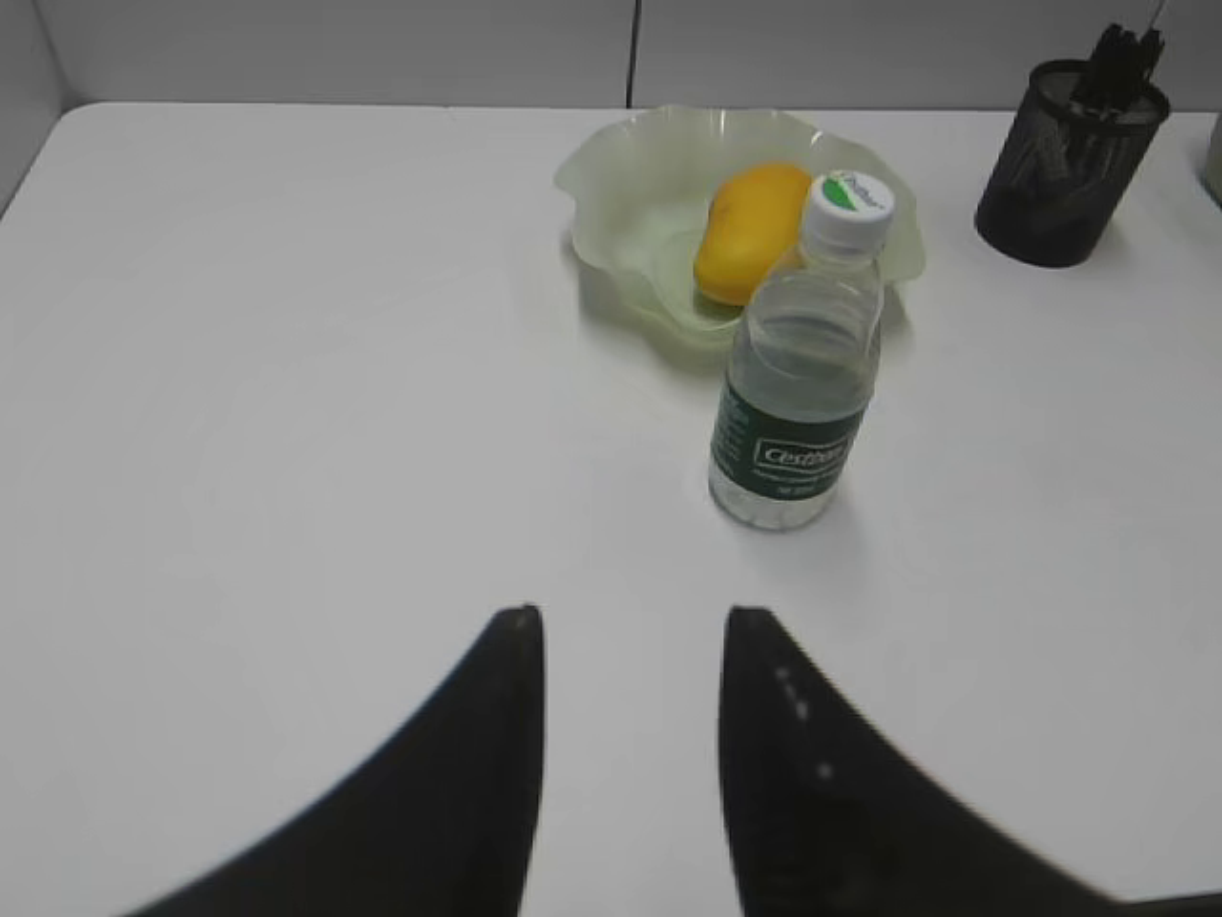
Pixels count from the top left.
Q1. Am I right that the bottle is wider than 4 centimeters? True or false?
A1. true

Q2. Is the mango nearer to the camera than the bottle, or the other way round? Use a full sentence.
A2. Looking at the bottle and the mango, the camera sits closer to the bottle.

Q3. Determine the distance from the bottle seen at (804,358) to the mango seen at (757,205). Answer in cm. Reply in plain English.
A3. Straight-line distance, the bottle seen at (804,358) to the mango seen at (757,205): 19.6 centimeters.

